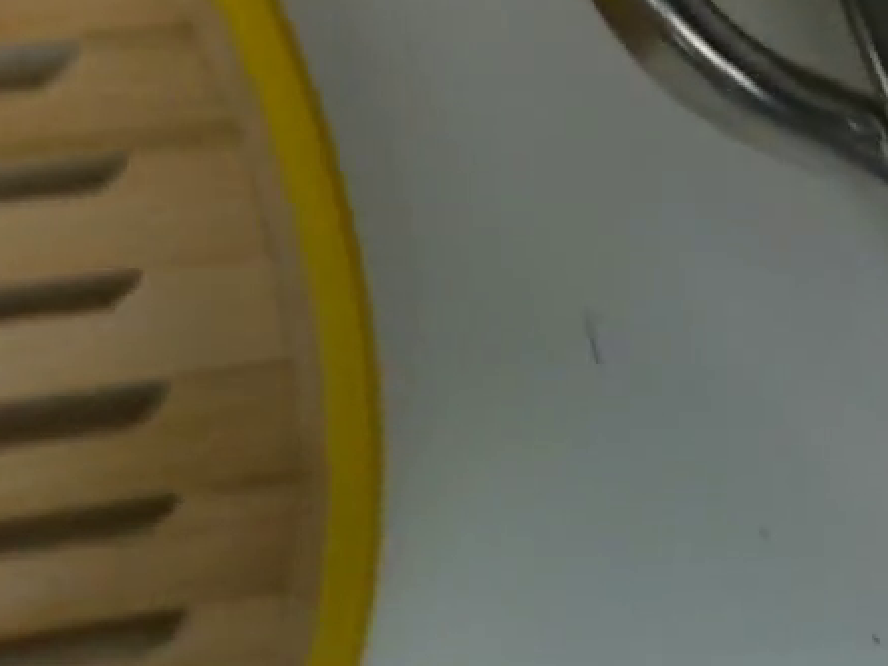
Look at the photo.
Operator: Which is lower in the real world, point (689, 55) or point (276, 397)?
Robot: It's point (276, 397).
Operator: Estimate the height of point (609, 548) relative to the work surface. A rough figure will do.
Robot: It's 0 cm up.
